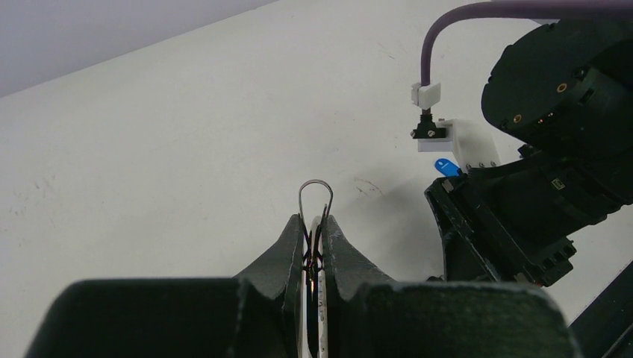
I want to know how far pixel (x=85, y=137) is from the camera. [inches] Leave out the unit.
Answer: 17.9
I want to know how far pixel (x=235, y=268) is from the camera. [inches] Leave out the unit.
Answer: 13.3
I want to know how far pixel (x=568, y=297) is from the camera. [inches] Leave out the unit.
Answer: 12.3
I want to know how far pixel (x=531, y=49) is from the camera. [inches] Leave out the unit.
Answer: 6.8
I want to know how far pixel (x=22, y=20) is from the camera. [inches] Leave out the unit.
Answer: 18.5
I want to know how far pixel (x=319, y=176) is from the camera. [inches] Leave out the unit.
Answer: 15.9
